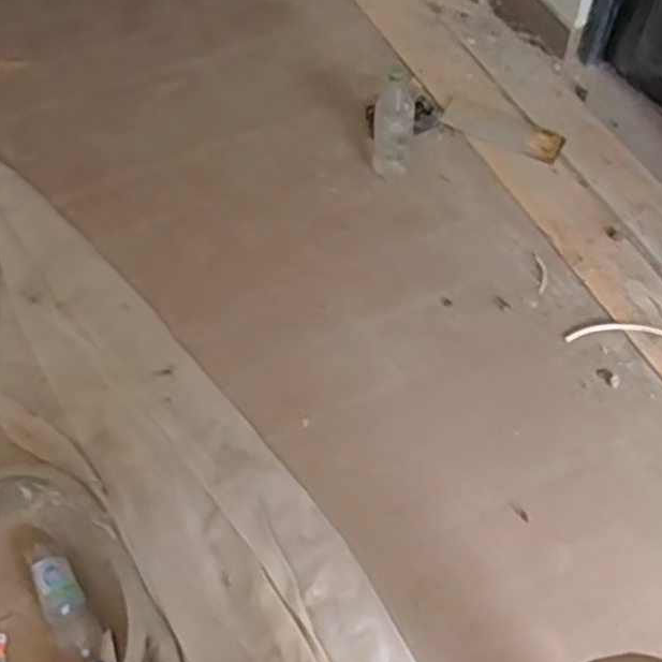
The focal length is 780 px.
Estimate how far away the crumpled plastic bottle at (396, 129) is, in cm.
164.0
